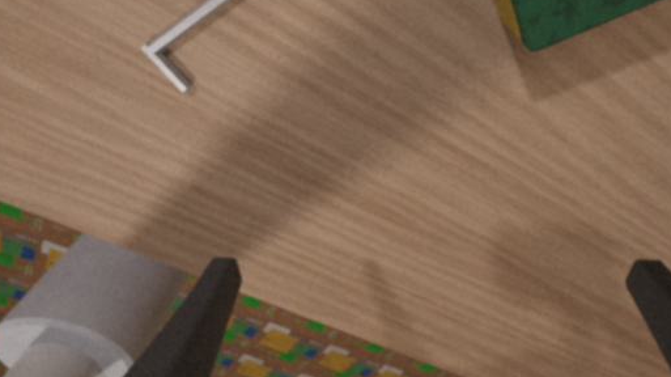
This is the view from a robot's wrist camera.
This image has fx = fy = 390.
fingertips to the hex key, forward component along the gripper's axis only? Use centimeters. Round it.
Answer: 8
Robot self-check: advance 20 centimetres in gripper direction; still short of the surface at [170, 238]? (yes/no)
Answer: no
Which one is the hand closer to, the surface at [512, 301] or the surface at [652, 123]?
Answer: surface at [652, 123]
